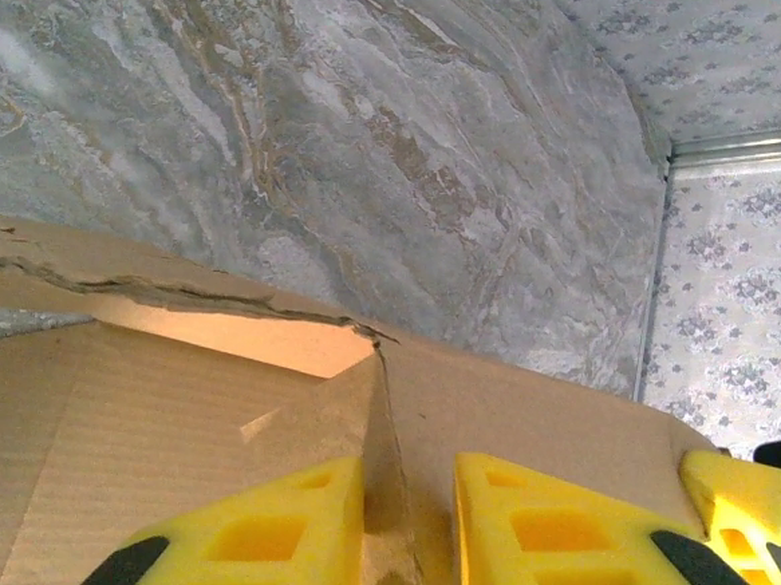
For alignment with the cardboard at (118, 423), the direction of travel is left.
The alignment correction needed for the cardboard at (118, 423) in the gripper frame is 5 inches left and 3 inches down.
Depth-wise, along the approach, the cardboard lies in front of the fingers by 4 inches.
